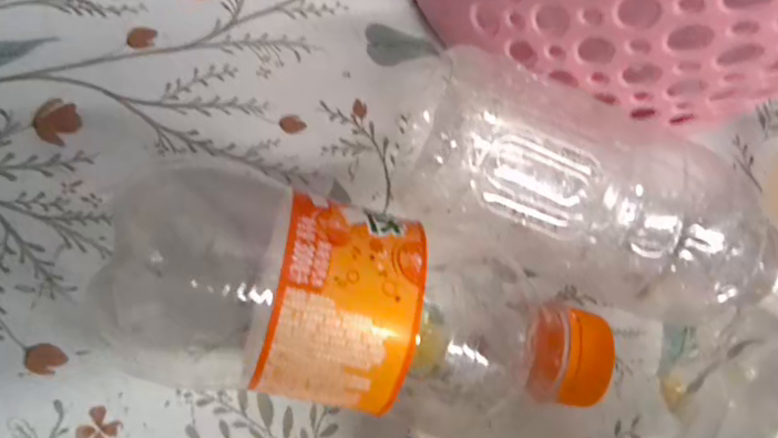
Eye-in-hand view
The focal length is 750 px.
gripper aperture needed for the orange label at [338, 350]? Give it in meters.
~0.040 meters
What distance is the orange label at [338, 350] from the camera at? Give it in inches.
~8.0 inches
